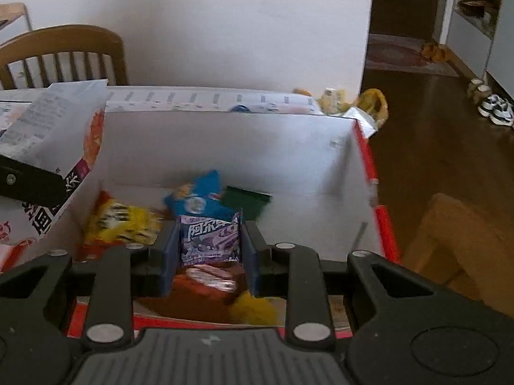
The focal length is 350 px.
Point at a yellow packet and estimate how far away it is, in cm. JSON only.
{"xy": [123, 222], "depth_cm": 29.2}
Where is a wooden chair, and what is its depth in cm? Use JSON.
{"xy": [60, 55], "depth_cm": 94.1}
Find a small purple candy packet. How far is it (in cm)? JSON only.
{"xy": [210, 239], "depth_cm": 13.7}
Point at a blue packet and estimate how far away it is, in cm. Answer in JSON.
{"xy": [196, 199], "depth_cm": 33.8}
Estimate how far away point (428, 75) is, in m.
2.090
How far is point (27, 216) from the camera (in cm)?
15.3
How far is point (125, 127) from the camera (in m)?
0.368
